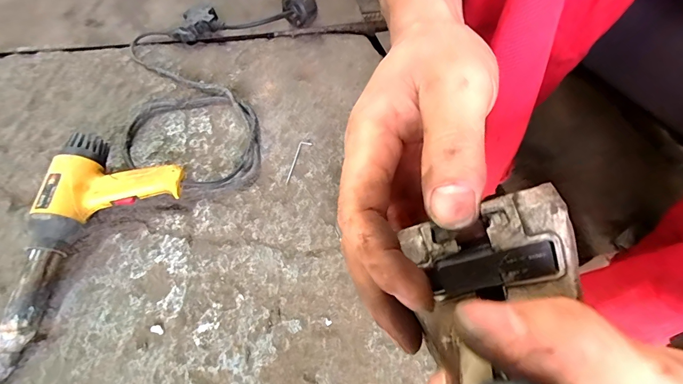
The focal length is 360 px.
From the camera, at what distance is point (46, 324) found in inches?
16.49

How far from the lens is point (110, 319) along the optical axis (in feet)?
1.396

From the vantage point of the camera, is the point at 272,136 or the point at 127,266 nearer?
the point at 127,266

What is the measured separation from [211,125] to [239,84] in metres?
0.111

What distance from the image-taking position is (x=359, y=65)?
2.357 feet

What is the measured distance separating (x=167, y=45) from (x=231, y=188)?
1.301 ft

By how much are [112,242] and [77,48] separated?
47.0 centimetres

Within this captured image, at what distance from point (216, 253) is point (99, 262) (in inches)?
5.72

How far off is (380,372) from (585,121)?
21.17 inches

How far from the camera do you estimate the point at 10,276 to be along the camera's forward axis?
44.9 centimetres

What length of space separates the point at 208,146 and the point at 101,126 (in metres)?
0.187

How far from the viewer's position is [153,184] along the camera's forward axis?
48.8cm

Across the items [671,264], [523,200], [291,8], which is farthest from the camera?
[291,8]

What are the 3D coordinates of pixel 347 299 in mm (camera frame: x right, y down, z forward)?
(7, 136, 457)

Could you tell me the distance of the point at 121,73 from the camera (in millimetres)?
664

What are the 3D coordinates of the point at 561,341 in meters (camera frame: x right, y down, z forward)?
(0.059, 0.040, 0.097)

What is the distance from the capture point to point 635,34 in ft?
1.101

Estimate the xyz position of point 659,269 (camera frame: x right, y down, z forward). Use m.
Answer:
(0.205, 0.050, 0.234)

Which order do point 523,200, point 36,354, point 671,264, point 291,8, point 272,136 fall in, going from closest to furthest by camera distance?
point 523,200
point 671,264
point 36,354
point 272,136
point 291,8

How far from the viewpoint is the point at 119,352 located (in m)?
0.406

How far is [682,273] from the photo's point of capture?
0.222 metres

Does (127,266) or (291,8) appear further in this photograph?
(291,8)

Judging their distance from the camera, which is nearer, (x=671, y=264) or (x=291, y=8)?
(x=671, y=264)
